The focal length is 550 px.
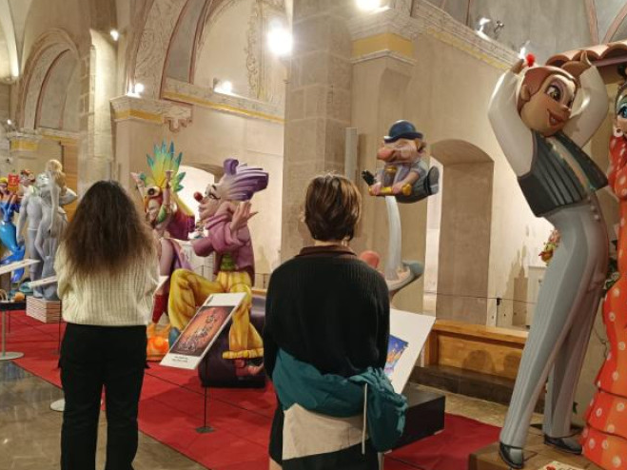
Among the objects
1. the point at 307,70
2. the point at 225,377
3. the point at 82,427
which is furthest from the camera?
the point at 307,70

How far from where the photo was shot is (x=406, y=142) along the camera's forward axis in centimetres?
363

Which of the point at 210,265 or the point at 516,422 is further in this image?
the point at 210,265

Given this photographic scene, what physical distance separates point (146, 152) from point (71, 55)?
19.6ft

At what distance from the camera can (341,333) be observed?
1.69 meters

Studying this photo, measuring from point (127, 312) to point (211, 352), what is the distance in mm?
2403

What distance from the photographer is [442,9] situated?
6.51 m

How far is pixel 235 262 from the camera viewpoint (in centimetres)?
515

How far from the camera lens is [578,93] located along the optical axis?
3.23 m

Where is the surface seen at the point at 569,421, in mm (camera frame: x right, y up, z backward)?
(1424, -1040, -2998)

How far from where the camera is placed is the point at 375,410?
1.67 metres

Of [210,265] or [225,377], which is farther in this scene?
[210,265]

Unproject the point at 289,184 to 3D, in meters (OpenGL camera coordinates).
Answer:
(-0.26, 0.57, -6.30)

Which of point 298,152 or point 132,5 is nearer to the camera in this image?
point 298,152

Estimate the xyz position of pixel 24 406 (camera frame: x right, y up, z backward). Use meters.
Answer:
(-2.35, -1.40, -4.55)

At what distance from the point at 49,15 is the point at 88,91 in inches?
166

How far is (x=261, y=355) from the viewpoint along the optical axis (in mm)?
5156

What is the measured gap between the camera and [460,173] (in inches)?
327

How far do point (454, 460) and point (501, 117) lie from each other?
2.22m

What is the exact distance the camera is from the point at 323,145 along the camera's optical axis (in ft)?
19.7

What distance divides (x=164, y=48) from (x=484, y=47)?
6.17m

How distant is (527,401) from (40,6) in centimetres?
1507

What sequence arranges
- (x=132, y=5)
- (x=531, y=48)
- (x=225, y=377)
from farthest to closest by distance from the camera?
1. (x=132, y=5)
2. (x=531, y=48)
3. (x=225, y=377)
